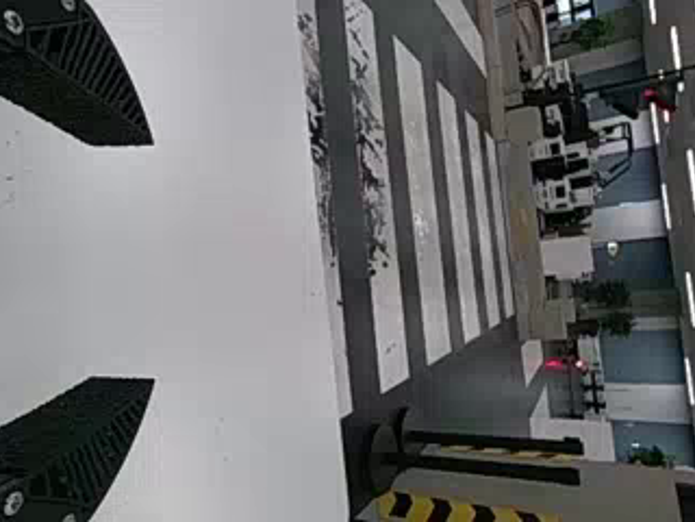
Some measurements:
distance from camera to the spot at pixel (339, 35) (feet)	8.2
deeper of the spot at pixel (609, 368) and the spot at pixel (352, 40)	spot at pixel (609, 368)
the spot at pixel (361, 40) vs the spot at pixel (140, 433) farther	spot at pixel (361, 40)
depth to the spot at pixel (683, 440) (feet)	39.8
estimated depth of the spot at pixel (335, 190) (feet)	7.5
